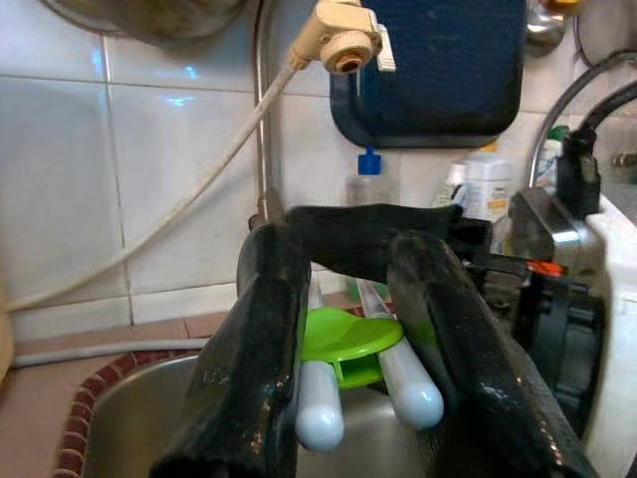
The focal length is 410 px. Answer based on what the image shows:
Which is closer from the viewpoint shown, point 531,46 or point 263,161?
point 263,161

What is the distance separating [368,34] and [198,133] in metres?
0.23

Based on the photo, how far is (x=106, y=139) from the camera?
431mm

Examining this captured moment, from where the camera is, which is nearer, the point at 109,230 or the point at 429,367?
the point at 429,367

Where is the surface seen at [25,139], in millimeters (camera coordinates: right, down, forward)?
(-295, -99, 401)

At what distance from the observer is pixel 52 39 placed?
1.311ft

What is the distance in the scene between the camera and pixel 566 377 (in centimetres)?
10.1

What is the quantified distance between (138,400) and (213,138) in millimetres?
293

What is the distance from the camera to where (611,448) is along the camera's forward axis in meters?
0.10

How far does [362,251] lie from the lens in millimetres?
134

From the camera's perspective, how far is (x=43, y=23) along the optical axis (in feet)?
1.30

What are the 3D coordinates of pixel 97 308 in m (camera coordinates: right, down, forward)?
(-0.250, 0.078, 0.449)

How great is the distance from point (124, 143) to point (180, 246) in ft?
0.42

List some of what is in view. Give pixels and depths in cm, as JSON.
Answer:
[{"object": "green plastic clip", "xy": [348, 339], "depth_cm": 8.4}]

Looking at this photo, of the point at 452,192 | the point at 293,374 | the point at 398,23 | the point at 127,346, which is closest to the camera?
the point at 293,374

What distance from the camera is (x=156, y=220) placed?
0.46 meters

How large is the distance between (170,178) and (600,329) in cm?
44.7

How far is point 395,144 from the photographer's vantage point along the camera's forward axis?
56.0 cm
